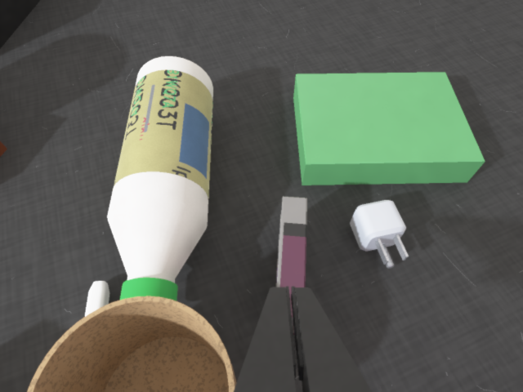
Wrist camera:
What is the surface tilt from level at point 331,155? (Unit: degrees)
0 deg.

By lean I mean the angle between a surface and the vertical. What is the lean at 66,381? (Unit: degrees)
1 deg.

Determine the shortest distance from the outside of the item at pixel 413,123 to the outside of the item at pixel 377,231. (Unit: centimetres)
3 cm.

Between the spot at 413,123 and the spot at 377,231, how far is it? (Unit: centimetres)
10 cm.

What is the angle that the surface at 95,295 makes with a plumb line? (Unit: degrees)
90 deg.

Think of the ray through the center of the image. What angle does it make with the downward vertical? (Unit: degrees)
32 deg.

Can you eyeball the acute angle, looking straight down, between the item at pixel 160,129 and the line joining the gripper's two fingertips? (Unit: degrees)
87 deg.

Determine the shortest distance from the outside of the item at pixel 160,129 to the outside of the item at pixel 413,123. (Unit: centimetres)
7 cm.

